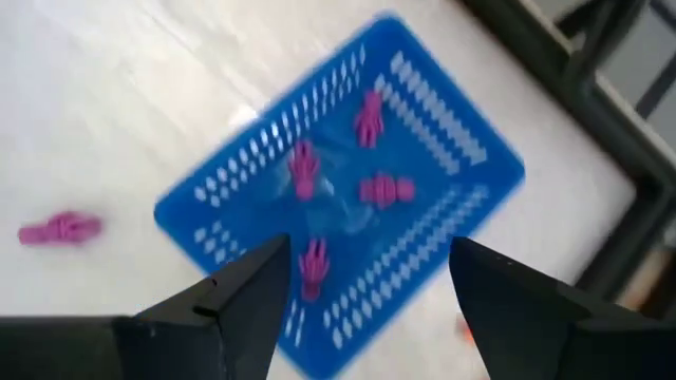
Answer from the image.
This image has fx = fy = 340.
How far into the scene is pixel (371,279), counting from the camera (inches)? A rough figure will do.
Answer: 8 in
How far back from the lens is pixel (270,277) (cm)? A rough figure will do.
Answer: 8 cm
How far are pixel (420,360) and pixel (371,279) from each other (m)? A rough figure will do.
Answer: 0.07 m
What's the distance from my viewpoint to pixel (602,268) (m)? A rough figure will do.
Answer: 0.23 m
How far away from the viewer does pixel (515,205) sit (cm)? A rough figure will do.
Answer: 23 cm
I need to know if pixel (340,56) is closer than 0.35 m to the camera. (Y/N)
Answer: Y
